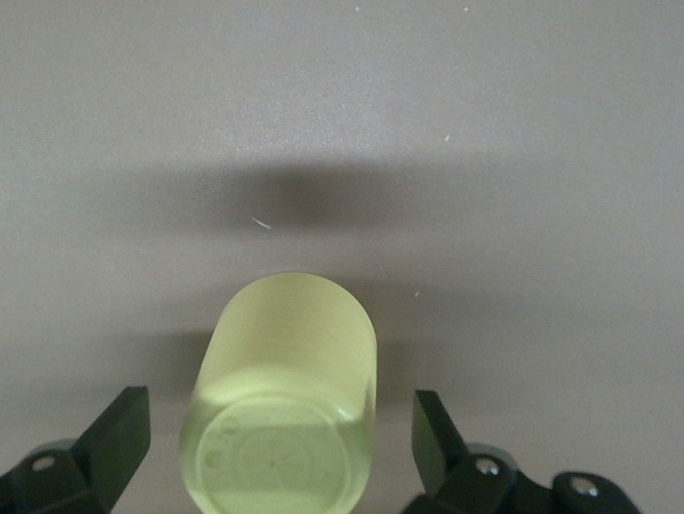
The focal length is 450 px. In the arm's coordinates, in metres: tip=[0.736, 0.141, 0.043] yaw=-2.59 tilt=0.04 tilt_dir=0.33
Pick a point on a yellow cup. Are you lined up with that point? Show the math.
Yellow cup: at (278, 433)
Where the gripper would land: (285, 400)
Error right in the picture ~ 0.002 m
Error up in the picture ~ 0.011 m (measured parallel to the ground, though from here the point appears below the landing spot)
Picture right, in the arm's axes = (cos(yaw), sin(yaw)) = (cos(-2.59), sin(-2.59)) = (-0.852, -0.524)
Picture up, in the arm's axes = (-sin(yaw), cos(yaw)) = (0.524, -0.852)
Move = error right * picture right + error up * picture up = 0.002 * (-0.852, -0.524) + 0.011 * (0.524, -0.852) = (0.004, -0.010) m
Target = tip + move = (0.736, 0.141) + (0.004, -0.010) = (0.740, 0.131) m
Distance to move = sqrt(0.004**2 + (-0.010)**2) = 0.011 m
Lined up (within 0.02 m)? 0.011 < 0.02, so yes
